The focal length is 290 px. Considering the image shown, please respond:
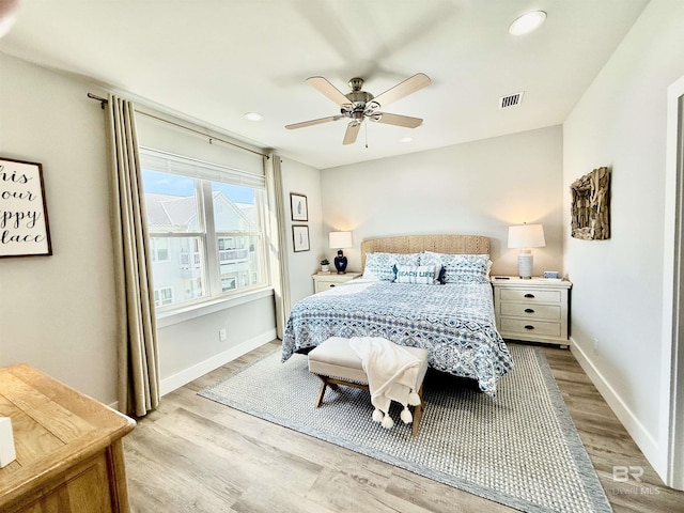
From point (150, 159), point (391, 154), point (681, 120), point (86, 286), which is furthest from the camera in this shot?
point (391, 154)

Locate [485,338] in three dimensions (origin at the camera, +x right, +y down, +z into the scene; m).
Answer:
(1.02, 0.58, 2.05)

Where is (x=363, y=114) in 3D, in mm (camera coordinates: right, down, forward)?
(175, -1128, 2297)

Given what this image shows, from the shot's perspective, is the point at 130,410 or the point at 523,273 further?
the point at 523,273

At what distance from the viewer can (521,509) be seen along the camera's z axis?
1.39 metres

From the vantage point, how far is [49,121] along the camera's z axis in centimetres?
195

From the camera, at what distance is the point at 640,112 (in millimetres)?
1721

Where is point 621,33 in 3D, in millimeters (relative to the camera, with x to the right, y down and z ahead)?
(1757, -1401, 1812)

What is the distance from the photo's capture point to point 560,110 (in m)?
2.98

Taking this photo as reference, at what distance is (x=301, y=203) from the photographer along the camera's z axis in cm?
452

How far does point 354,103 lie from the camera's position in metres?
2.20

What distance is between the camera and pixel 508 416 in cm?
207

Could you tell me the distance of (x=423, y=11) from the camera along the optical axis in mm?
1569

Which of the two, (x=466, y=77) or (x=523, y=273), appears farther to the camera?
(x=523, y=273)

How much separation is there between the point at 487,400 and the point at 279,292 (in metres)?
2.61

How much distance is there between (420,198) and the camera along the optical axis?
427 cm

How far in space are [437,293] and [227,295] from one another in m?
2.36

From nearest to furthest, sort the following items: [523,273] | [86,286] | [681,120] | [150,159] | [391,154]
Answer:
1. [681,120]
2. [86,286]
3. [150,159]
4. [523,273]
5. [391,154]

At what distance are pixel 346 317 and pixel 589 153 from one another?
2602 millimetres

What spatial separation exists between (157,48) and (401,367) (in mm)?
2537

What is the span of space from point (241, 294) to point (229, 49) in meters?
2.47

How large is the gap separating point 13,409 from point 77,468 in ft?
1.63

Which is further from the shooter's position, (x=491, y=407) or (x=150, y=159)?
(x=150, y=159)
